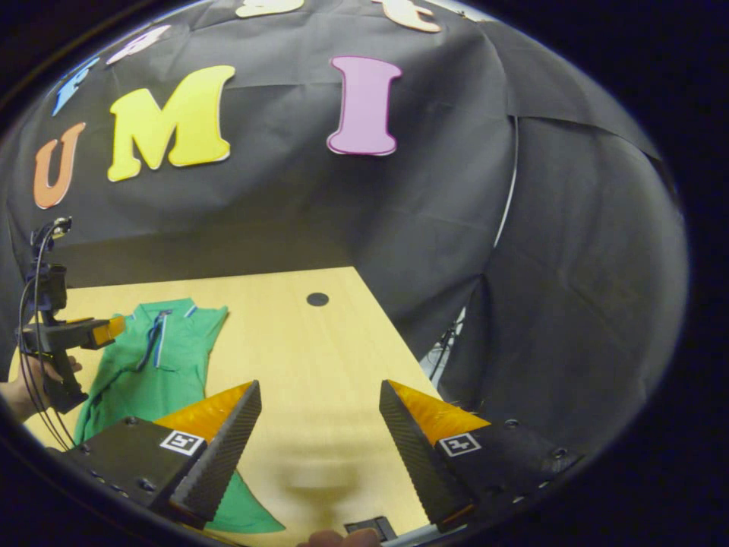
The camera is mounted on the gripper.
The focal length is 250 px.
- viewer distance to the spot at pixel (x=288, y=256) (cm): 62.7
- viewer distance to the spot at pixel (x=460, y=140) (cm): 49.4
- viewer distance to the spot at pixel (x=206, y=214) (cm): 45.3
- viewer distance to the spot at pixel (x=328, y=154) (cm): 46.5
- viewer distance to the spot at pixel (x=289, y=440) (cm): 25.0
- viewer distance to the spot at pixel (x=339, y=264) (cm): 71.3
